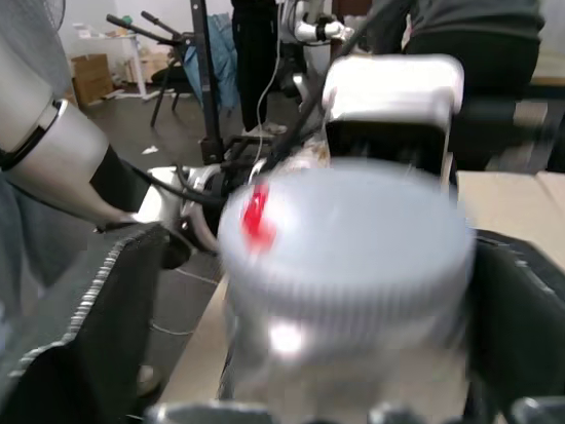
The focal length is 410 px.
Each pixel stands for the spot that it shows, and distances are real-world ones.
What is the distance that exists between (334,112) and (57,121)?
20.3cm

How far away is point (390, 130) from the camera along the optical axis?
0.13 meters

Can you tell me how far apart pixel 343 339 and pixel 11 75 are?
25.6 centimetres

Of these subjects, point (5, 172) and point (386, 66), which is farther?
point (5, 172)

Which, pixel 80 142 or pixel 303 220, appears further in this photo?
pixel 80 142

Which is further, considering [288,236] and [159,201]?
[159,201]

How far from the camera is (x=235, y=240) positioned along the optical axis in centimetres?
8.2

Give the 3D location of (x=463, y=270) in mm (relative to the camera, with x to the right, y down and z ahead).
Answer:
(33, 11, 75)

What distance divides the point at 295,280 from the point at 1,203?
710mm

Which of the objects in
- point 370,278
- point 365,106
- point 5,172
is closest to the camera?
point 370,278

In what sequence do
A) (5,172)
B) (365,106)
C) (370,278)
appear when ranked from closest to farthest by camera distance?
1. (370,278)
2. (365,106)
3. (5,172)

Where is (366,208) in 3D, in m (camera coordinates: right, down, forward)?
(0.017, -0.001, 0.085)

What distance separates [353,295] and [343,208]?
0.02 meters

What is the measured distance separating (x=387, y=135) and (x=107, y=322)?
0.321 ft

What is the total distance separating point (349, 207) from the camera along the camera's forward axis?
86mm

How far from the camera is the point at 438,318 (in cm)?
7.6

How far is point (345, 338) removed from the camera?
0.07 meters

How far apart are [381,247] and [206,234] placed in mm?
267

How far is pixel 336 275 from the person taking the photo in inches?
2.76

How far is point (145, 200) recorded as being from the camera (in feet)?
1.03

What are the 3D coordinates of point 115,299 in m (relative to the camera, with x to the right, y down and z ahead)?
(-0.028, 0.015, 0.067)

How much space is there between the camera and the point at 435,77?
122 millimetres

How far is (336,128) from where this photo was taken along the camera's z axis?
0.429 ft
